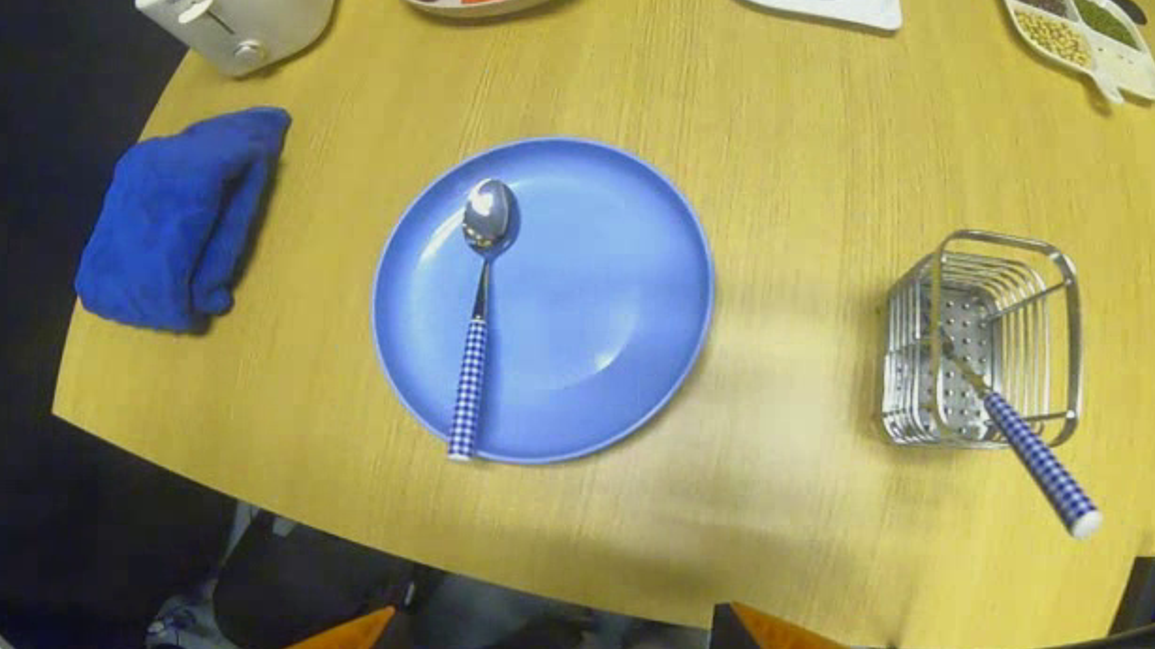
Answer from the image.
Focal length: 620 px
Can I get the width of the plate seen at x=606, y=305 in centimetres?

20.3

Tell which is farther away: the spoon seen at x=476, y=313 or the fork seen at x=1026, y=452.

spoon

